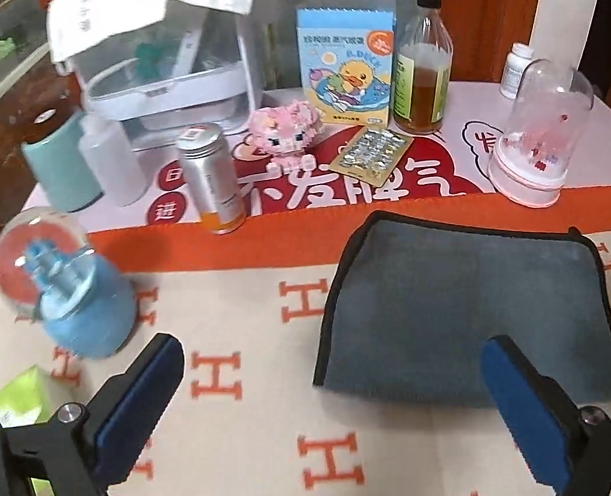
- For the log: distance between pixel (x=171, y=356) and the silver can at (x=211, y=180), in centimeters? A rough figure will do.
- About 25 cm, straight-line.
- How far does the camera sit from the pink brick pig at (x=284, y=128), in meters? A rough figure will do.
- 0.39 m, roughly.
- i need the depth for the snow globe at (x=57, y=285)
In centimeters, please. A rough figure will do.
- I'd estimate 25 cm.
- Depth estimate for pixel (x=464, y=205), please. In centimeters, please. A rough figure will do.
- Somewhere near 38 cm.
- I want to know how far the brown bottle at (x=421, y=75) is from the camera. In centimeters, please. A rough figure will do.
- That's 39 cm.
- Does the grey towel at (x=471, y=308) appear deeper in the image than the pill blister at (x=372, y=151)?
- No.
